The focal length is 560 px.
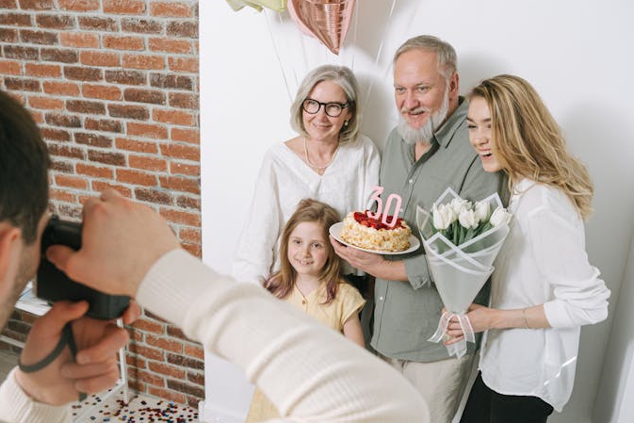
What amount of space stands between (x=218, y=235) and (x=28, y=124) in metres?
1.99

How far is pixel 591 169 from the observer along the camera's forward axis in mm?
2009

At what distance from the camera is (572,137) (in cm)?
200

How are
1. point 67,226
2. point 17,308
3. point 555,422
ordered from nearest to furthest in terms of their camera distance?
point 67,226
point 555,422
point 17,308

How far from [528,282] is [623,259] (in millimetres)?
499

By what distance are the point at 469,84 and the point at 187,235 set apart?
1.47m

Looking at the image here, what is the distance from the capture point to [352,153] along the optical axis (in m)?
2.19

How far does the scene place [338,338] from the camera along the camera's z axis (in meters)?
0.58

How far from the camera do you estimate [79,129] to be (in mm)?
2742

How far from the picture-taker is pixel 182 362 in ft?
9.50

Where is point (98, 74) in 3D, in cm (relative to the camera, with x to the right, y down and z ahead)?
(-103, -64, 261)

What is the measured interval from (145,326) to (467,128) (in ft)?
6.31

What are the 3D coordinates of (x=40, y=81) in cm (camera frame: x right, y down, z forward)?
(-137, -64, 274)

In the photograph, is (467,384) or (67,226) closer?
(67,226)

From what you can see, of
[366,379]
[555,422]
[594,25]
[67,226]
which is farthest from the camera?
[555,422]

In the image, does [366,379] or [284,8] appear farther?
[284,8]

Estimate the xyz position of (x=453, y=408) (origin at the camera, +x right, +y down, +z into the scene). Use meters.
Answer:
(0.52, 0.75, 2.14)

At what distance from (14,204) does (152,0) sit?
2017 mm

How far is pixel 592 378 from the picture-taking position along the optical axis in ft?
7.28

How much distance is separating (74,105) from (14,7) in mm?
535

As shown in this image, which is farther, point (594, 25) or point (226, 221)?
point (226, 221)

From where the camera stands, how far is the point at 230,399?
281 cm

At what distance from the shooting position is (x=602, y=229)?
2.05 meters
